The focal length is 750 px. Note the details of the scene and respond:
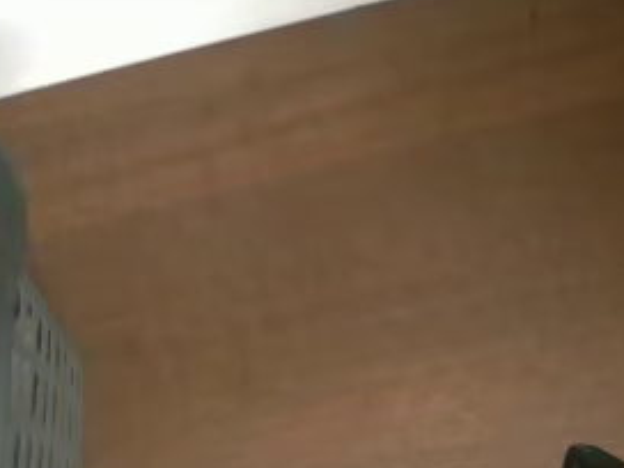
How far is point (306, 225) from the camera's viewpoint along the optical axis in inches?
23.99

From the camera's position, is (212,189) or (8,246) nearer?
(8,246)

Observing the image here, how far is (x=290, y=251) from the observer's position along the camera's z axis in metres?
0.60

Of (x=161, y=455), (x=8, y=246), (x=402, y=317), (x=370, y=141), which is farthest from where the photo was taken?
(x=370, y=141)

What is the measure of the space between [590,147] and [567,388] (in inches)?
7.80

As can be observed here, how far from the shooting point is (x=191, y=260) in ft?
1.96

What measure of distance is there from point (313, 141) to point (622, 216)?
24.5cm

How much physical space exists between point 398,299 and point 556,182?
0.16m

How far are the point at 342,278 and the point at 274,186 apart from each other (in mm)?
97

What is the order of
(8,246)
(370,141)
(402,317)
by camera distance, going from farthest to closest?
(370,141) > (402,317) > (8,246)

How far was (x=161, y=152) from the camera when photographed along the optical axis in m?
0.64

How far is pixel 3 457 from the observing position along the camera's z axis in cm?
28.8

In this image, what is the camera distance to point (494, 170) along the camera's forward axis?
2.066 feet

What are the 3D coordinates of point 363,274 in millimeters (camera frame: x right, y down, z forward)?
(37, 31, 595)

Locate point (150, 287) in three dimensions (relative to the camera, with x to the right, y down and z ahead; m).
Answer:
(-0.131, 0.043, 0.589)

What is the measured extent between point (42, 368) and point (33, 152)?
299 millimetres

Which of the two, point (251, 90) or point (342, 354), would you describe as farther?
point (251, 90)

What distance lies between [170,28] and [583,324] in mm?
411

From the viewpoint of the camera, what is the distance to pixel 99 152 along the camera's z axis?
2.087ft

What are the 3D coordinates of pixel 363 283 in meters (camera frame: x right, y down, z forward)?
(0.037, 0.038, 0.592)

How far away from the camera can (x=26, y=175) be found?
2.057 feet

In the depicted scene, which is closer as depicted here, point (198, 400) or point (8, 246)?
point (8, 246)

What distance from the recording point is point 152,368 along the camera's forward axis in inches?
22.21
